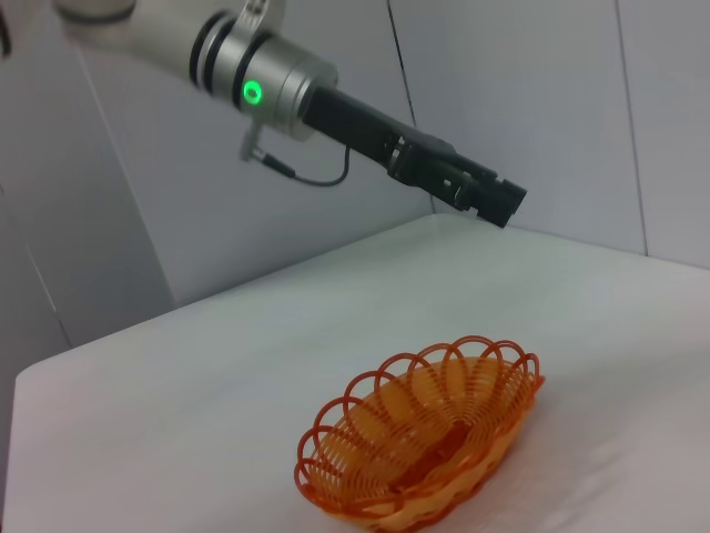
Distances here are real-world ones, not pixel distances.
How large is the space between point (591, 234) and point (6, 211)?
2.825 ft

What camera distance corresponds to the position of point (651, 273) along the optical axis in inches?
25.09

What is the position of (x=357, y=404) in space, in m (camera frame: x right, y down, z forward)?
(-0.003, 0.099, 0.484)

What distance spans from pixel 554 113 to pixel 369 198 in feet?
1.129

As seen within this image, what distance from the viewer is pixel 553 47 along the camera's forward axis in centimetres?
68.1

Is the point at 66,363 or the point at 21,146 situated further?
the point at 21,146

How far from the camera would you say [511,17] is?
28.23 inches

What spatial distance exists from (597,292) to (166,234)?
0.541m

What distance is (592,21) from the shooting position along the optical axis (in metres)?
0.621

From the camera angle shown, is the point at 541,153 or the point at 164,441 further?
the point at 541,153

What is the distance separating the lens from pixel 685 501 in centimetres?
36.2

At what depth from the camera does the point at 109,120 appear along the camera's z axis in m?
0.823

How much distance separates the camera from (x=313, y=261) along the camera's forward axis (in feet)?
3.132

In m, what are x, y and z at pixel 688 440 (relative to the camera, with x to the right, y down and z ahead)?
(0.196, 0.103, 0.407)

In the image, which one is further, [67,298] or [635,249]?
[67,298]

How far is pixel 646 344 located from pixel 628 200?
0.648 ft

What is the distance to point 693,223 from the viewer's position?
60.5 cm
